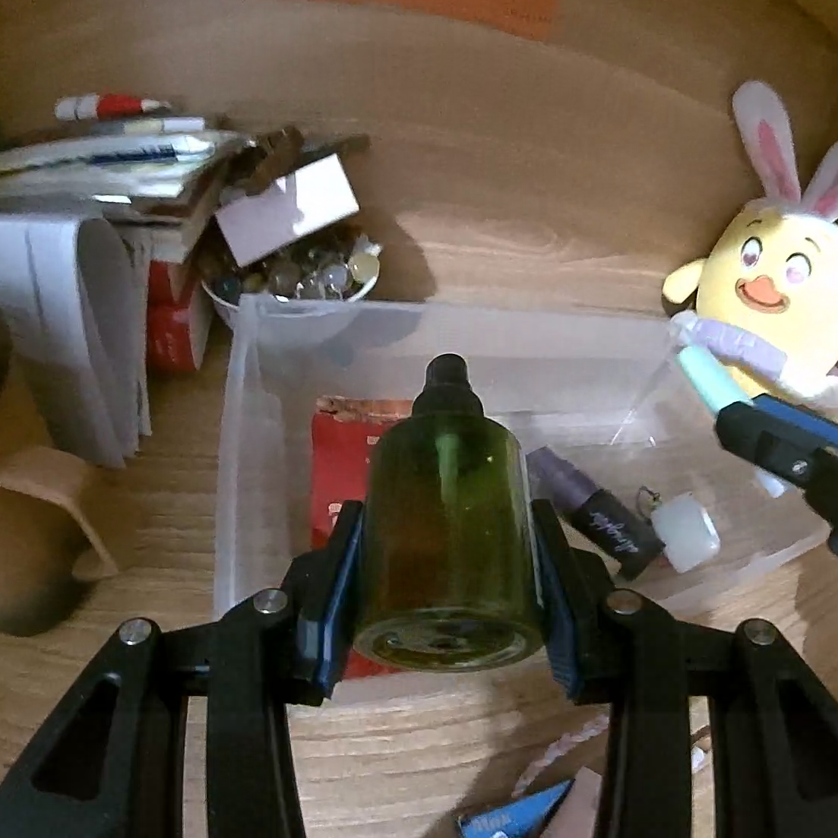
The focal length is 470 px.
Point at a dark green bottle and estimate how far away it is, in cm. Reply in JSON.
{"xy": [447, 561], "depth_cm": 8.2}
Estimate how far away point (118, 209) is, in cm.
13.2
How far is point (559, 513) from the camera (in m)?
0.219
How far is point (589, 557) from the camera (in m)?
0.091
